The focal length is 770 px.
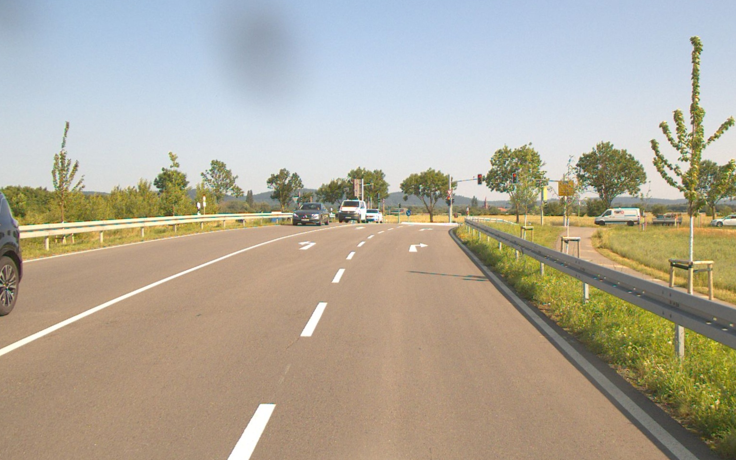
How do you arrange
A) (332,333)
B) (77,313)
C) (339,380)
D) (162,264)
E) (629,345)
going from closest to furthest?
(339,380), (629,345), (332,333), (77,313), (162,264)

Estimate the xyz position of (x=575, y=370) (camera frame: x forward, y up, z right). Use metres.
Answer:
(7.33, -1.27, 1.98)

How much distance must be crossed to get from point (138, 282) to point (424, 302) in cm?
559

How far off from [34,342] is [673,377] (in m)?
6.37

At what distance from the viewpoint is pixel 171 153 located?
47982 mm

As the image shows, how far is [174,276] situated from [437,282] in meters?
5.29

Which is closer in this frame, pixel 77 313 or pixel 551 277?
pixel 77 313

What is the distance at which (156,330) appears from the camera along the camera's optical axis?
919 centimetres

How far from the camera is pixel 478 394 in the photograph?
6.34 meters

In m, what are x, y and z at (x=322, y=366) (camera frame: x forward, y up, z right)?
(7.39, -1.23, -0.43)

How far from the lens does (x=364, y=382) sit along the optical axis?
21.9 feet

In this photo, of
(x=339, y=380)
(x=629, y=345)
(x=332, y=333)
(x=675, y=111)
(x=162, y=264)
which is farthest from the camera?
(x=162, y=264)

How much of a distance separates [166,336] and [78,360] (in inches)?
51.4

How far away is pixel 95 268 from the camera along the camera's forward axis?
55.3 feet

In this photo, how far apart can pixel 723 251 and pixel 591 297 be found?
42.1 m

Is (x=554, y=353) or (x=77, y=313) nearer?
(x=554, y=353)

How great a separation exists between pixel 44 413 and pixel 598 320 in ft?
19.6

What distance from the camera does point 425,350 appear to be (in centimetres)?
812

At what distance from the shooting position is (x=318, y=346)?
8.32 meters

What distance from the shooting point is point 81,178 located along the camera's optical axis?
32431 mm

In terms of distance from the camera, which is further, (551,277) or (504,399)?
(551,277)

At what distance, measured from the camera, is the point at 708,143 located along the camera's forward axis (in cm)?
1432

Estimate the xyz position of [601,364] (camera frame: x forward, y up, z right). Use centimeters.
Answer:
(759, -127, 231)
